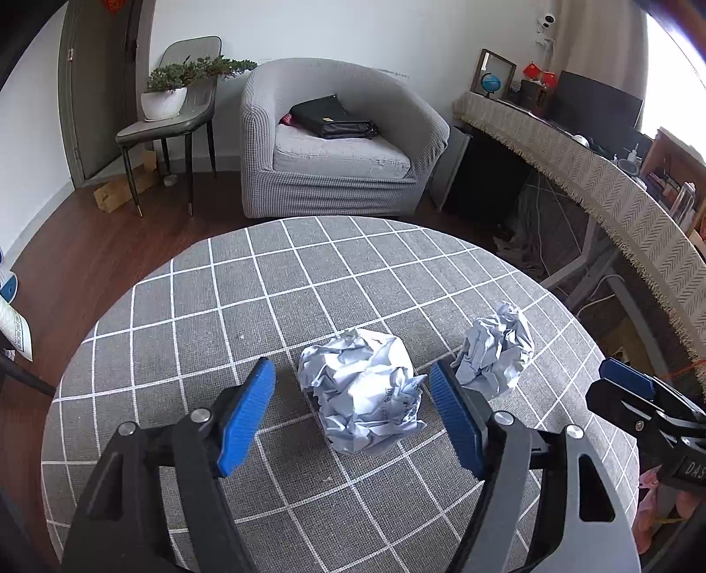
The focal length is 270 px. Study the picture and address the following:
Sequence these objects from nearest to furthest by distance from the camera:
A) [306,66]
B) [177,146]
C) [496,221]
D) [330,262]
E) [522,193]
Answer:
[330,262], [306,66], [177,146], [522,193], [496,221]

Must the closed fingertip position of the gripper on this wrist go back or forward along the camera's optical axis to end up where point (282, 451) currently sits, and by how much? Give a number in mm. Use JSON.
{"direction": "back", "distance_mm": 19}

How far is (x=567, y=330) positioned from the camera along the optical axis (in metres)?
0.20

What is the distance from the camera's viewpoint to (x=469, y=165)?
1.19 meters

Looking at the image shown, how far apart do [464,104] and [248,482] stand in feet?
5.41

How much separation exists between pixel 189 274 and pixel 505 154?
1.50m

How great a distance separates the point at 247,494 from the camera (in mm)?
93

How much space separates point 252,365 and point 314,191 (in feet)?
2.67

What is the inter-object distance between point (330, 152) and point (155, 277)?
767mm

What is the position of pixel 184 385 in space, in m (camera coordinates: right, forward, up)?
(-0.090, 0.121, -0.050)

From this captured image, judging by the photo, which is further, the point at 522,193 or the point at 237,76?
the point at 522,193

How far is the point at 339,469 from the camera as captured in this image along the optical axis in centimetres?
11.1

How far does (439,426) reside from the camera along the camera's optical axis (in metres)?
0.13

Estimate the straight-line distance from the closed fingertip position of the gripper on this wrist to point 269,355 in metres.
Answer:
0.05

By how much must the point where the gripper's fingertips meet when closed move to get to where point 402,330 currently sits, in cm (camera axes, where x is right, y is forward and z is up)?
(3.4, 4.3, 1.0)

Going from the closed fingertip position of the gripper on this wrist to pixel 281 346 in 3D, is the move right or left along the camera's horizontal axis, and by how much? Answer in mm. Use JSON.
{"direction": "left", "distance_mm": 39}

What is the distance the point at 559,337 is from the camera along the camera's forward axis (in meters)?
0.20

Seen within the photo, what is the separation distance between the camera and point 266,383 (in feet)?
0.33

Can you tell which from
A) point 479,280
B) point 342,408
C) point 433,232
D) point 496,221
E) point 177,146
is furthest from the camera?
point 496,221

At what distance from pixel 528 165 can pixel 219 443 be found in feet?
5.48

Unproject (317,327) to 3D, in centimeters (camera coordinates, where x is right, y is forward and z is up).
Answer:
(-2.0, 16.3, -2.2)

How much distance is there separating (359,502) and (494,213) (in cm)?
164.1

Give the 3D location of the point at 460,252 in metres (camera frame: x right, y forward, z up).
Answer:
(0.107, 0.248, 0.038)

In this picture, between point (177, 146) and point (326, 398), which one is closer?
point (326, 398)

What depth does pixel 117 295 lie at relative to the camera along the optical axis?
68.9 cm

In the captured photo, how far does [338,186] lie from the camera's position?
0.87m

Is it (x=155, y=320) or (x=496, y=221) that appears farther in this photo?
(x=496, y=221)
